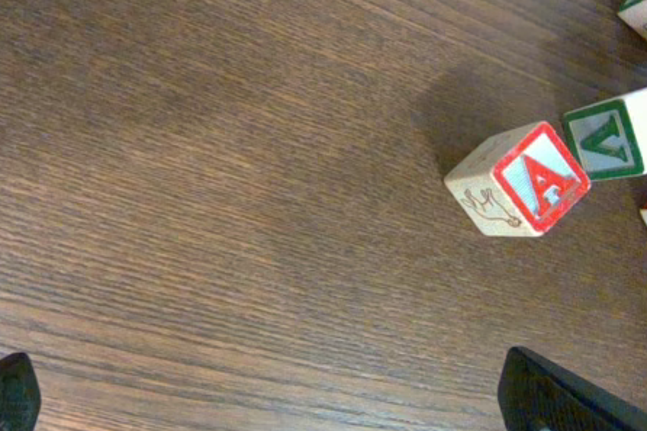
The block at <518, 182>: left or right of the hand? Return JSON.

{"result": "right"}

Would the gripper still be short of the block at <518, 182> after advancing 3 cm in the direction it points? Return JSON.

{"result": true}

vertical distance from gripper axis to the block at <518, 182> (gripper frame)? I need it in centimeters. Roughly is fine. Return JSON. Positive means up.

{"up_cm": 1}

